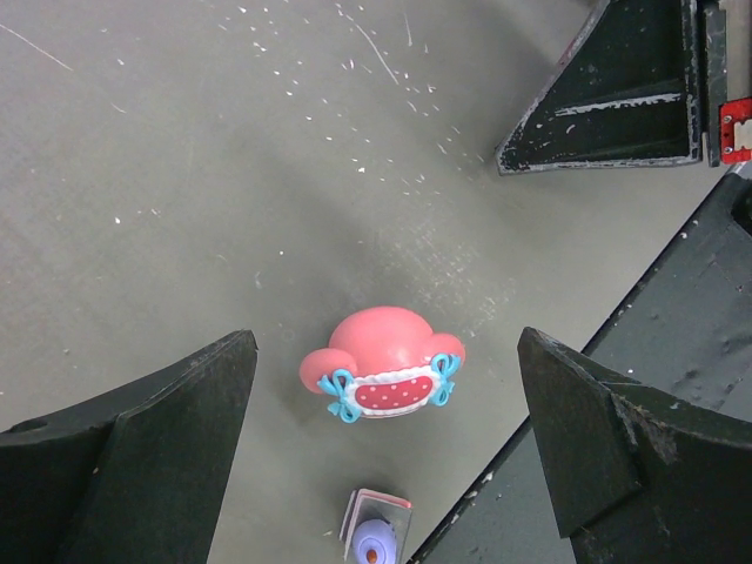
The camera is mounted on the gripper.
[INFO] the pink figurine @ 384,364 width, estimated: 3.8 cm
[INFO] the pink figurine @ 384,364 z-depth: 14.9 cm
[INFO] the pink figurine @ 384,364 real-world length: 5.8 cm
